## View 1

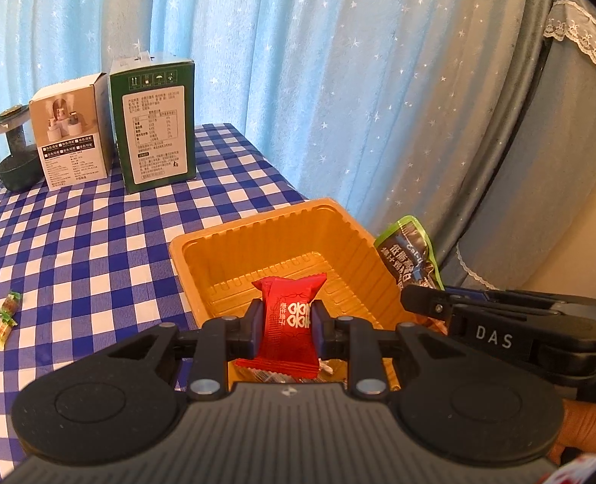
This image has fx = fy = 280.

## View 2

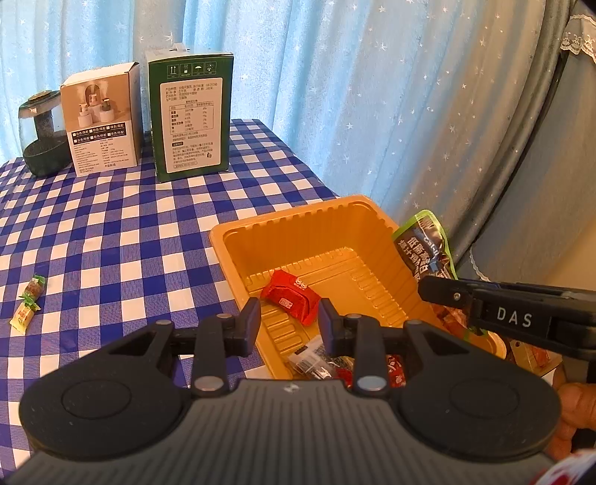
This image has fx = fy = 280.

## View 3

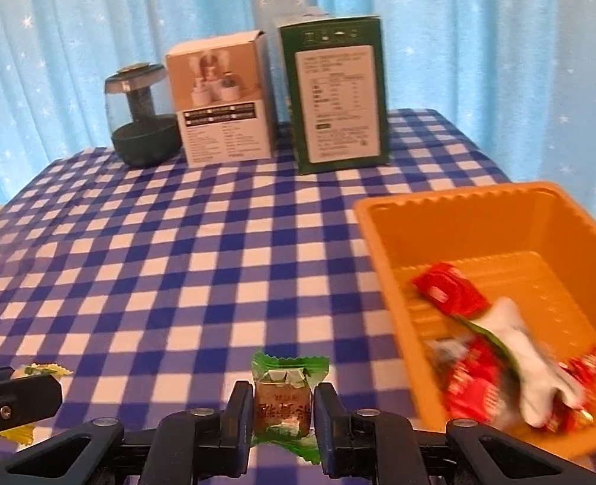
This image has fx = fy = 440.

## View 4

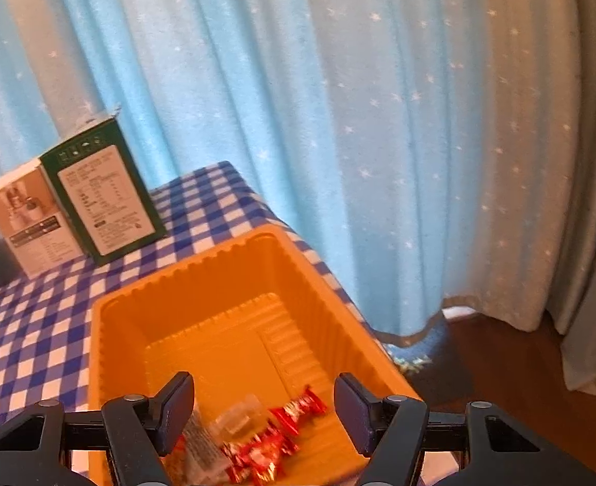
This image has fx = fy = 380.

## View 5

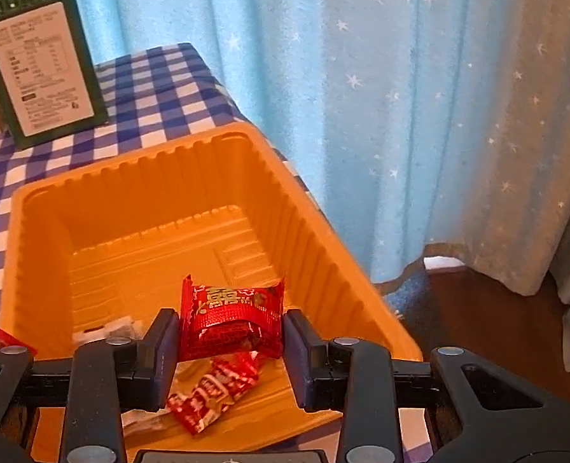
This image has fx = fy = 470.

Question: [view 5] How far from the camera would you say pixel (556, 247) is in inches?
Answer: 44.0 inches

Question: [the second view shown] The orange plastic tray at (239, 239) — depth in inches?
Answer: 11.4 inches

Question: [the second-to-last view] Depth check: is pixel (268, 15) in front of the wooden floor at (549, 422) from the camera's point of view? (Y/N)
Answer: Y

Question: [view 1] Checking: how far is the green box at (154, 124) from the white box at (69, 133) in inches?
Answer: 7.0 inches

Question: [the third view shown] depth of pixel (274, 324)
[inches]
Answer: 14.6 inches

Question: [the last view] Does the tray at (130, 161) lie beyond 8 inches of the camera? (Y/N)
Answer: Y

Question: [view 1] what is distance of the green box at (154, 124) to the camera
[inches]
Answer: 14.1 inches

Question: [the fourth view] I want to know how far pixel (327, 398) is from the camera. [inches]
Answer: 11.5 inches

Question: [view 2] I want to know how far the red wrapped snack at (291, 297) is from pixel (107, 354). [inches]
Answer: 9.0 inches

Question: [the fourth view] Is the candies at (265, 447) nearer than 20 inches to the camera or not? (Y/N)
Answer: Y

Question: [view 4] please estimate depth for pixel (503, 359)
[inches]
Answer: 43.3 inches

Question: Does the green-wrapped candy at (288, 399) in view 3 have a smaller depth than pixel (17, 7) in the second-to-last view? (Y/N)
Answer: Y

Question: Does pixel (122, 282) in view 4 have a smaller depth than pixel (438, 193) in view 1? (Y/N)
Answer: Y

